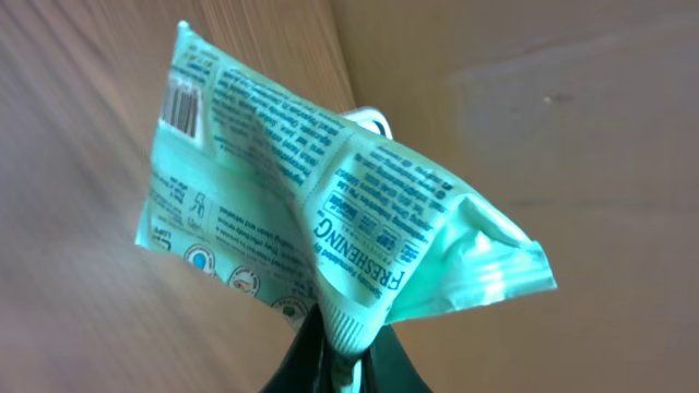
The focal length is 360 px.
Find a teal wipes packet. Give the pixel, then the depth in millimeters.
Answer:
[317, 207], 80 millimeters

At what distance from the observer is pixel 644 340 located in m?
0.331

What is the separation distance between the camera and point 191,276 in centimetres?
31.1

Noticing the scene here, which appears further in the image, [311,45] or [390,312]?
[311,45]

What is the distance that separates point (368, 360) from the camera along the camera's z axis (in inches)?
2.69

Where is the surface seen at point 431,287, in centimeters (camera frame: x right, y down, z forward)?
(2.0, 2.2, 8.3)

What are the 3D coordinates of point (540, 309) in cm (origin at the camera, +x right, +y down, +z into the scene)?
(21.9, 12.9, 39.7)

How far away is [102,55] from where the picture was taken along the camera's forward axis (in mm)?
265

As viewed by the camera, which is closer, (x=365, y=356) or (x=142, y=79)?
(x=365, y=356)

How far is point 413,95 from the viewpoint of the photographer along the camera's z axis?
415 millimetres

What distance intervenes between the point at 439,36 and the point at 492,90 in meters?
0.079

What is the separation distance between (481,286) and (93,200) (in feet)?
0.936

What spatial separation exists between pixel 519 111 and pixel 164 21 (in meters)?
0.328

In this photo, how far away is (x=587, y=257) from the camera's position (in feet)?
1.121

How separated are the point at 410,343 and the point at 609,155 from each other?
1.201 ft

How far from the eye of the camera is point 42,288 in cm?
24.4

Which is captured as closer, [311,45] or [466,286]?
[466,286]

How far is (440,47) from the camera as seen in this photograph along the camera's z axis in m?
0.371
